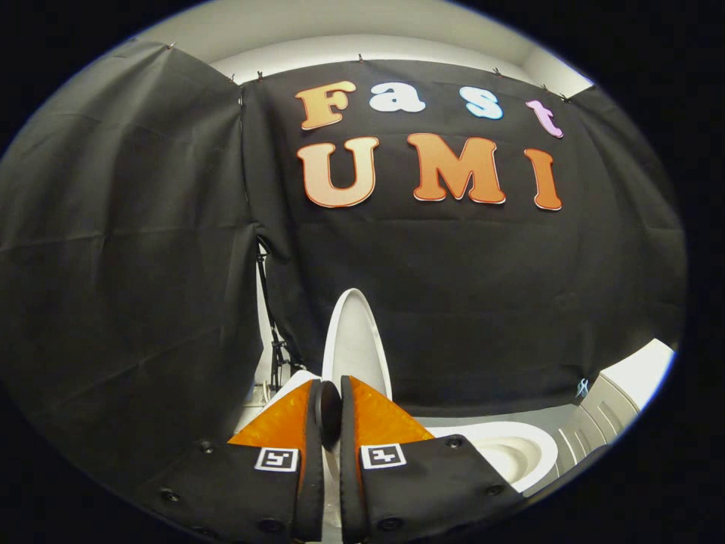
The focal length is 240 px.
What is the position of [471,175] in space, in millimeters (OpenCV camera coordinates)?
(518, -503, 956)

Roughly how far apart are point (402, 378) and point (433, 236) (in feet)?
3.128

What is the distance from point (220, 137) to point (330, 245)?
0.846 m

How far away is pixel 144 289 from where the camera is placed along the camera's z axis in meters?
0.518

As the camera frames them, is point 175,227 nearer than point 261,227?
Yes

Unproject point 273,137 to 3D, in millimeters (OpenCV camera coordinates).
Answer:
(-462, -858, 1079)

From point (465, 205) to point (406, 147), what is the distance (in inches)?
15.95

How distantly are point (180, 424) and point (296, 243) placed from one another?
1.169 metres

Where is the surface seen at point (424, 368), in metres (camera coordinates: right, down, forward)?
(0.375, 0.633, 1.283)

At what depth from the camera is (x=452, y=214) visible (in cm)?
102.7

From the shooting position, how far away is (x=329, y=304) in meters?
1.308

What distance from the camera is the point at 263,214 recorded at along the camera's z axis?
1.181 meters

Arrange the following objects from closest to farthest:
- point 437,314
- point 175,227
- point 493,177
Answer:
point 175,227 < point 493,177 < point 437,314

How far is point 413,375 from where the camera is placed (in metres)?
1.312

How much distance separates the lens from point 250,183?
3.623 feet

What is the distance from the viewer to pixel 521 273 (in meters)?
1.019

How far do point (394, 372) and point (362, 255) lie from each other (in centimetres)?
81.6

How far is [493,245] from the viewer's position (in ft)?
3.350

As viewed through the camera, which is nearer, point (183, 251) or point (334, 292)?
point (183, 251)

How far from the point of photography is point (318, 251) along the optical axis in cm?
122.3

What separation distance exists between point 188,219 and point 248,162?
569 millimetres

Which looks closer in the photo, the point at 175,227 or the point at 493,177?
the point at 175,227

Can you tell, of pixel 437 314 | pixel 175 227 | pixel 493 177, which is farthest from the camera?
pixel 437 314
